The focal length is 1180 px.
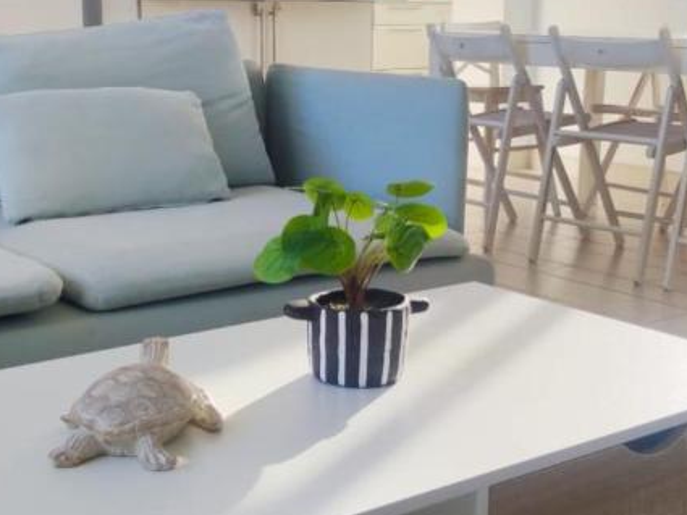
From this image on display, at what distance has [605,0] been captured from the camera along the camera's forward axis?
5655mm

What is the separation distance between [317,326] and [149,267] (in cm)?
73

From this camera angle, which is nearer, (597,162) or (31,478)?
(31,478)

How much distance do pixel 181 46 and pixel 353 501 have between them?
1.86m

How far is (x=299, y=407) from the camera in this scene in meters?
1.31

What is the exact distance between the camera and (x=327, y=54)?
4.75 m

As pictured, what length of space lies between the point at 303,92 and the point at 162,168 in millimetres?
490

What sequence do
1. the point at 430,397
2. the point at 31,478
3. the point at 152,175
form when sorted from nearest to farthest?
the point at 31,478 → the point at 430,397 → the point at 152,175

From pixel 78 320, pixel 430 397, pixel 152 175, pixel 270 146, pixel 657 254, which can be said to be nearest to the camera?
pixel 430 397

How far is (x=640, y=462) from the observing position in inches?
49.8

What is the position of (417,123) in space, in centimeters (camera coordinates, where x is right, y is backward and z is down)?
(16, -253, -29)

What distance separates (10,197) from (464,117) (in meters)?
0.96

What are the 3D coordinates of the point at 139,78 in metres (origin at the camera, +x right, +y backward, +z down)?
(-0.46, -2.67, -0.41)

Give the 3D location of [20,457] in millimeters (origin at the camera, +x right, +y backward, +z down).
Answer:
(-320, -1165, 198)

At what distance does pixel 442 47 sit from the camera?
4.20 m

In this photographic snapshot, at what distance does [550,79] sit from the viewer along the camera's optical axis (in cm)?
617

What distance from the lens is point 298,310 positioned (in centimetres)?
140

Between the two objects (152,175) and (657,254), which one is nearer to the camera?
(152,175)

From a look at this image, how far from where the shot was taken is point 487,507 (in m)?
1.11

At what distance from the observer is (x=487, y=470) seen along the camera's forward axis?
43.9 inches

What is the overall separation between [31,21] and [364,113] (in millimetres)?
2146

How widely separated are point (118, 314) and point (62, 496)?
3.16ft

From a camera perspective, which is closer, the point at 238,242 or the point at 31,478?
the point at 31,478
